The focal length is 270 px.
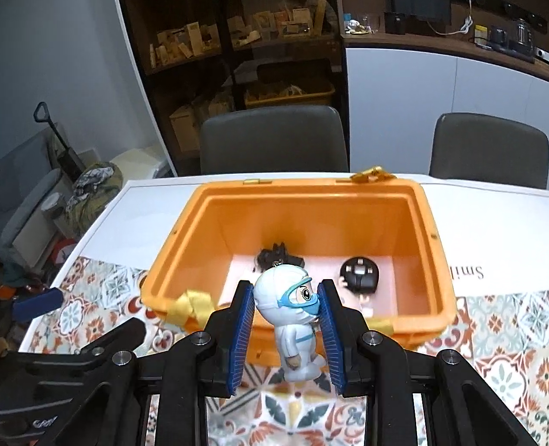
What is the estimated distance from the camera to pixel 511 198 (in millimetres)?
421

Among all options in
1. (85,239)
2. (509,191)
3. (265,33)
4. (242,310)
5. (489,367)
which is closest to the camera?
(242,310)

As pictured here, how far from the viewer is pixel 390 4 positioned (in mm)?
782

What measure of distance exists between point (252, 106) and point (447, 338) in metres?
1.02

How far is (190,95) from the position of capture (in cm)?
120.3

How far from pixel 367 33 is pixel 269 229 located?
0.85m

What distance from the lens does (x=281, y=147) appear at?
0.64m

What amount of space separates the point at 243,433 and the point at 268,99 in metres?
1.06

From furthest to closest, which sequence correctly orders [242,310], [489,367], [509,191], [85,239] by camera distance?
1. [85,239]
2. [509,191]
3. [489,367]
4. [242,310]

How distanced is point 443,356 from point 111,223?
713 mm

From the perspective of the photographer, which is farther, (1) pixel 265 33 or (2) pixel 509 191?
(1) pixel 265 33

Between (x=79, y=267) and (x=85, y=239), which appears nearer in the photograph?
(x=79, y=267)

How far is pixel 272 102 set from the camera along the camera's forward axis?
99.7cm

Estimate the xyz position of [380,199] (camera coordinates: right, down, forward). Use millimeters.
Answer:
(129, -29, 306)

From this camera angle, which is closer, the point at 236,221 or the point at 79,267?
the point at 236,221

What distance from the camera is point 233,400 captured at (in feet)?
0.91

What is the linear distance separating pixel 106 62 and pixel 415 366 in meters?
1.86

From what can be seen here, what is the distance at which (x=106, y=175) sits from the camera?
4.004ft

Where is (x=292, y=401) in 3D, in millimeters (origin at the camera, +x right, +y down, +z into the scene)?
(20, 214, 268)

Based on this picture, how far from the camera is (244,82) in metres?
1.22

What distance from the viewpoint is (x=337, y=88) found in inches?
38.91

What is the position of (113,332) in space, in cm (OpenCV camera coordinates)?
(-9.1, 6.1, 12.1)

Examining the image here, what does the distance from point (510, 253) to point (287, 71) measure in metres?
1.19
